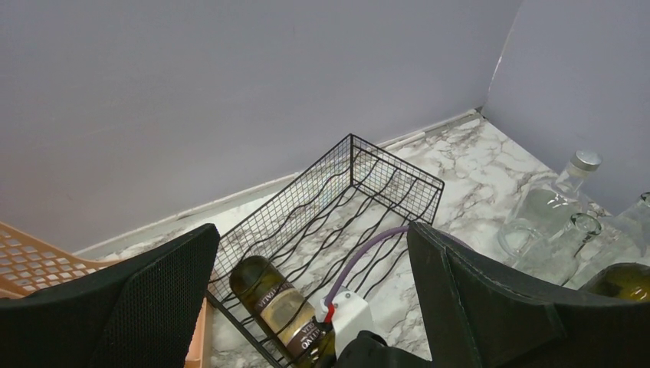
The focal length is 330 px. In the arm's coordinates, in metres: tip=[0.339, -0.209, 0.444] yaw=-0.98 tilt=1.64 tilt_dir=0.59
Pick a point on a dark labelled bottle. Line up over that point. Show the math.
Dark labelled bottle: pixel (622, 281)
Where the gripper would land: below the image
Gap right in the image ≈ 0.331 m
Gap up in the image ≈ 0.085 m
Image right, in the arm's axes = (cos(yaw), sin(yaw)) = (cos(-0.98), sin(-0.98)) = (0.557, -0.830)
Image up, in the arm's axes = (-sin(yaw), cos(yaw)) = (0.830, 0.557)
Move = gap right · image right + gap up · image up = 0.331 · (0.557, -0.830) + 0.085 · (0.830, 0.557) = (0.255, -0.227) m
Target = tip + move = (0.339, -0.209) + (0.255, -0.227) = (0.594, -0.436) m
Distance to move = √(0.255² + (-0.227)²) = 0.341 m
Already lined up (within 0.02 m)? 0.341 ≥ 0.02, so no
